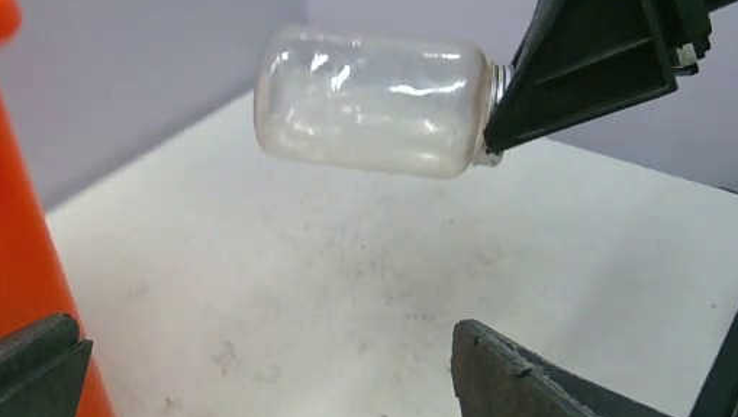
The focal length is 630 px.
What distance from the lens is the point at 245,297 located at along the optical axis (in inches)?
24.91

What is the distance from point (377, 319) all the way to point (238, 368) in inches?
5.62

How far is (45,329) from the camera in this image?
12.0 centimetres

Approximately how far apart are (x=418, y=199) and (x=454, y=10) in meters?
0.309

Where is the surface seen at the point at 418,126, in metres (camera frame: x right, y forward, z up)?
(0.023, 0.315, 0.039)

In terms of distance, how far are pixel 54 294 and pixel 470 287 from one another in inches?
16.39

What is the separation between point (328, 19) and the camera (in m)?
1.046

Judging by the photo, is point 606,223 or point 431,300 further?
point 606,223

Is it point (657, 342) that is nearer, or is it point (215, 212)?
point (657, 342)

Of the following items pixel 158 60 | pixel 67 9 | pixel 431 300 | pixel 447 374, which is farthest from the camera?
pixel 158 60

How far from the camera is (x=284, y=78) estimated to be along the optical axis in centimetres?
31.8

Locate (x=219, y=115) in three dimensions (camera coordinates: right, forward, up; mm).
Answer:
(-225, 932, 140)

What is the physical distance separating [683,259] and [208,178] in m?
0.548

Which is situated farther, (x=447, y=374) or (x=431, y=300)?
(x=431, y=300)

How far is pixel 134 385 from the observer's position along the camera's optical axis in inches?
21.34

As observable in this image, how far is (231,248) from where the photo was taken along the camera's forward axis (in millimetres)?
693

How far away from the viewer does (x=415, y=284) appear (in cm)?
65.0

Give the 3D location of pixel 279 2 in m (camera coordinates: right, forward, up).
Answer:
(-0.143, 0.995, 0.321)

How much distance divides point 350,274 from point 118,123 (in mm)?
393

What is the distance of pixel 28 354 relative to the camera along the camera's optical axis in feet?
0.356

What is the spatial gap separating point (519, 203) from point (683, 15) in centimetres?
47.7

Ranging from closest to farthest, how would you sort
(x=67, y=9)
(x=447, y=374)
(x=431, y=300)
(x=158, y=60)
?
1. (x=447, y=374)
2. (x=431, y=300)
3. (x=67, y=9)
4. (x=158, y=60)

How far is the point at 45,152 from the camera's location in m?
0.732
